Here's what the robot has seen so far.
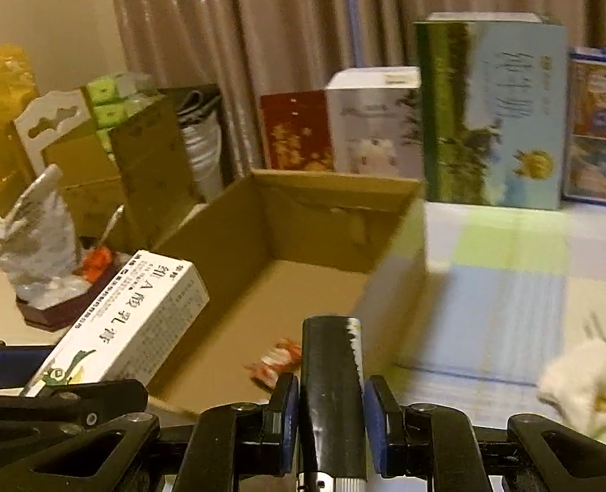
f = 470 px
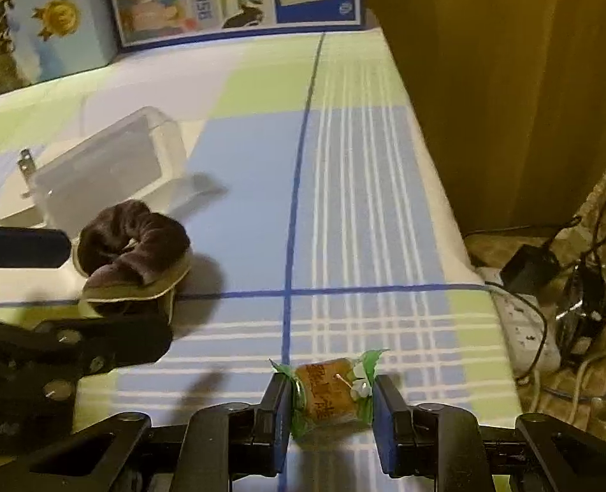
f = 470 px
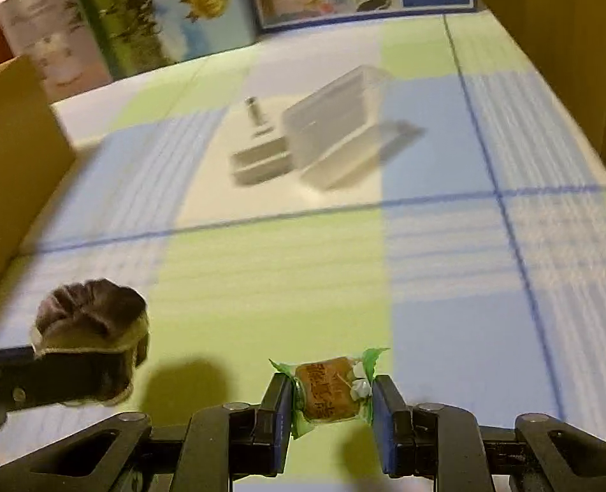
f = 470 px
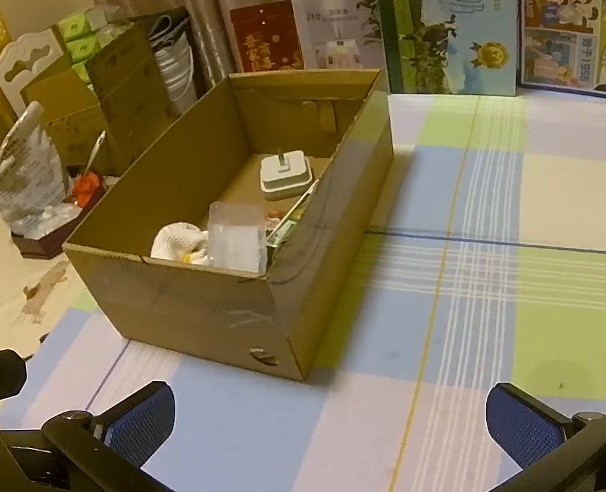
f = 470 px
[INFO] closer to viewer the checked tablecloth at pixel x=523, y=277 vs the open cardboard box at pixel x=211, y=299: the open cardboard box
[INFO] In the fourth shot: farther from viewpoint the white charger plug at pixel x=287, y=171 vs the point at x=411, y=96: the point at x=411, y=96
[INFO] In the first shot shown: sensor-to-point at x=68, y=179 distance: 1241 millimetres
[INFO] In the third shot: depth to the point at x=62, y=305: 177 millimetres
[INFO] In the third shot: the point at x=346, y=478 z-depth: 186 millimetres
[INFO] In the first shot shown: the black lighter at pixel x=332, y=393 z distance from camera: 133 millimetres
